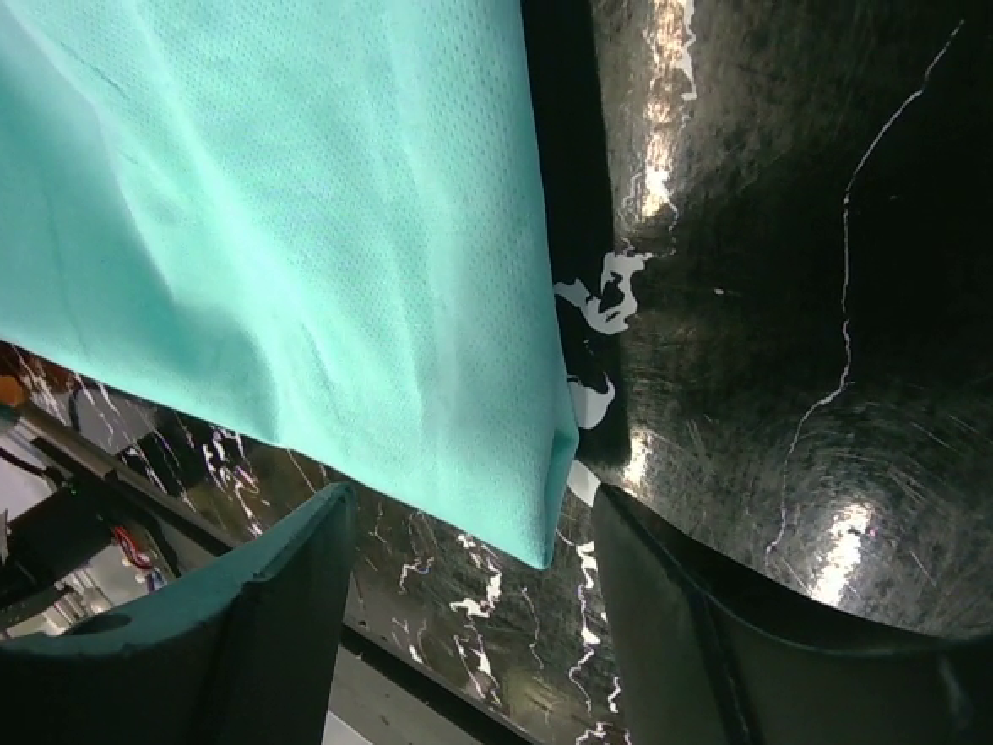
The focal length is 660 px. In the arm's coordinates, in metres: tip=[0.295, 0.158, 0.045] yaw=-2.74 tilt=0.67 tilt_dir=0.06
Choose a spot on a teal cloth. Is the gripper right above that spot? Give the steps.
Teal cloth: pixel (257, 212)
Where the gripper would land: (510, 461)
Error right in the image ≈ -0.079 m
Error up in the image ≈ 0.044 m
Image right, in the arm's axes = (cos(yaw), sin(yaw)) = (cos(-2.74), sin(-2.74)) = (-0.920, -0.391)
Image up, in the arm's axes = (-sin(yaw), cos(yaw)) = (0.391, -0.920)
Move = error right × image right + error up × image up = -0.079 × (-0.920, -0.391) + 0.044 × (0.391, -0.920) = (0.090, -0.010) m
Target = tip + move = (0.295, 0.158) + (0.090, -0.010) = (0.385, 0.148) m
Length of the move = √(0.090² + (-0.010)²) = 0.091 m
Lined up (within 0.02 m)? 0.091 ≥ 0.02, so no
